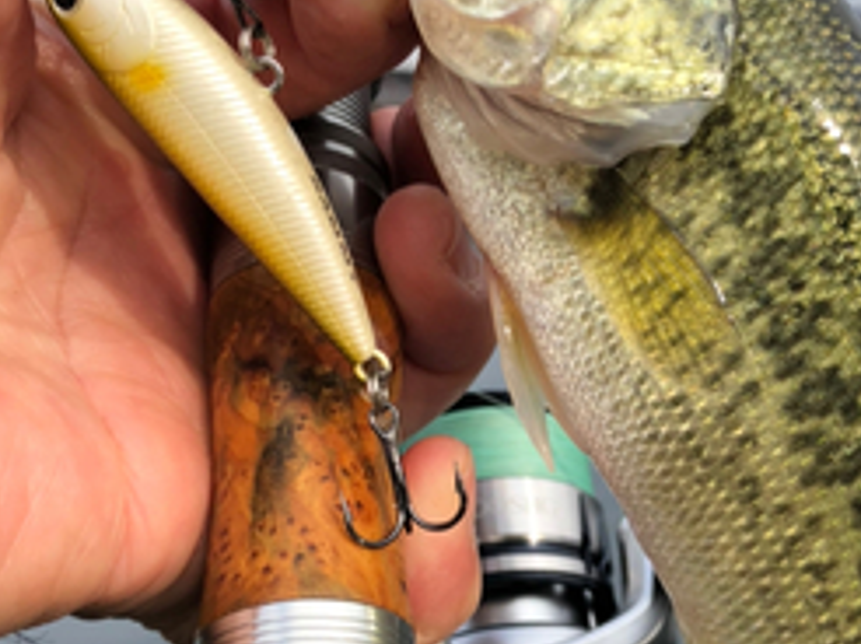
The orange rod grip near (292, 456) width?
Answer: The true width of the orange rod grip near (292, 456) is 2.2 cm.
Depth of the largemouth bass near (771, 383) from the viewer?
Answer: The largemouth bass near (771, 383) sits 23.4 cm from the camera.
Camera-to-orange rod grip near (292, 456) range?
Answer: The z-distance from the camera to the orange rod grip near (292, 456) is 22.4 cm.
